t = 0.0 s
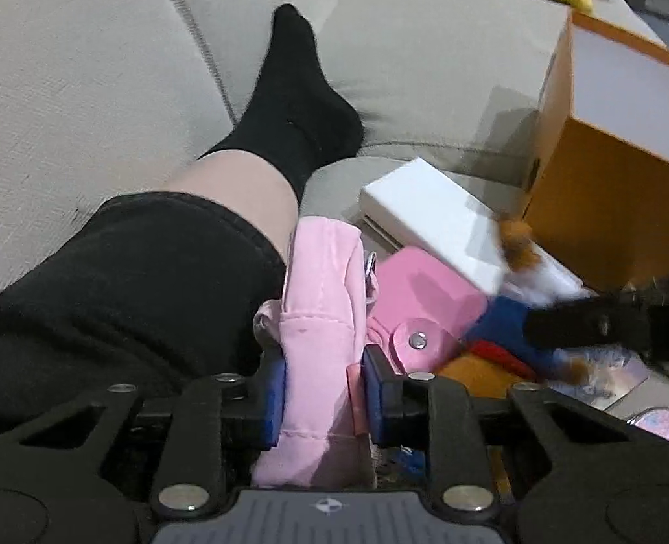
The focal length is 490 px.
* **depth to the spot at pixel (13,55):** 214mm
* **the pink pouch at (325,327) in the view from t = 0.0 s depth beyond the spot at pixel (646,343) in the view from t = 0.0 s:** 45mm
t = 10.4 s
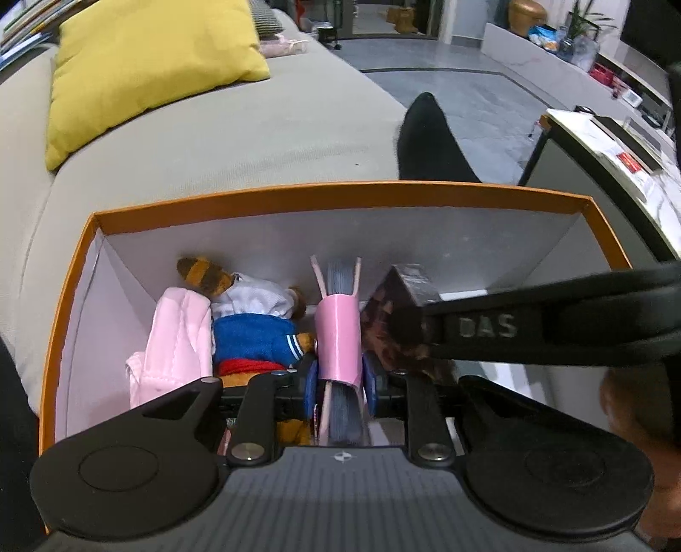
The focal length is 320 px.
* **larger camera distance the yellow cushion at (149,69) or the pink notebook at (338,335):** the yellow cushion
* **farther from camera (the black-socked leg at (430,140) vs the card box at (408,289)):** the black-socked leg
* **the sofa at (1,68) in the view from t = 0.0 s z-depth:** 207mm
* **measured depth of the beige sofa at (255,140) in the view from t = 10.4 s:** 340mm
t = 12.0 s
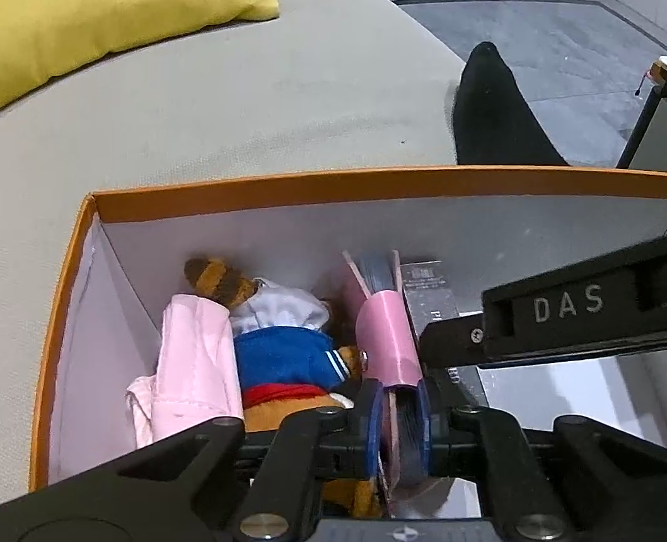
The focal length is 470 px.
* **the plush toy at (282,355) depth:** 194mm
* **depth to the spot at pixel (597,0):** 1733mm
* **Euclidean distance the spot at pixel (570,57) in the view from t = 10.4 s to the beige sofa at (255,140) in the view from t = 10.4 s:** 2268mm
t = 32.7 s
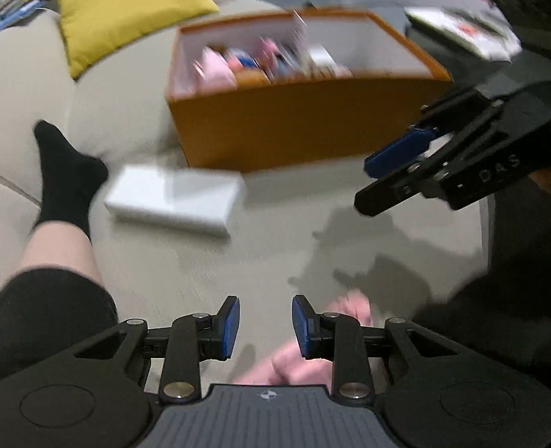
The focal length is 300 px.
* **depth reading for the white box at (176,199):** 288mm
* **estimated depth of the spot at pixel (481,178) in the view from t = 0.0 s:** 406mm
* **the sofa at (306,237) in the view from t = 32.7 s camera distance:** 289mm
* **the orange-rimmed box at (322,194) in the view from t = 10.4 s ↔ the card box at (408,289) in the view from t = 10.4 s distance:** 63mm
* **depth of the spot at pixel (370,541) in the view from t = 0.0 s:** 54mm
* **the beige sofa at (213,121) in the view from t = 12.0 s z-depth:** 386mm
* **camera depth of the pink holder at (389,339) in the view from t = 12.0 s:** 167mm
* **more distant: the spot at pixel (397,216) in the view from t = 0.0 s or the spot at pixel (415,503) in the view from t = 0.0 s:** the spot at pixel (397,216) in the view from t = 0.0 s
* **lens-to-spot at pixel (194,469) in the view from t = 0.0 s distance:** 68mm
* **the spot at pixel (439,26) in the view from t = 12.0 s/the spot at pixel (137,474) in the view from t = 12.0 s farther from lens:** the spot at pixel (439,26) in the view from t = 12.0 s
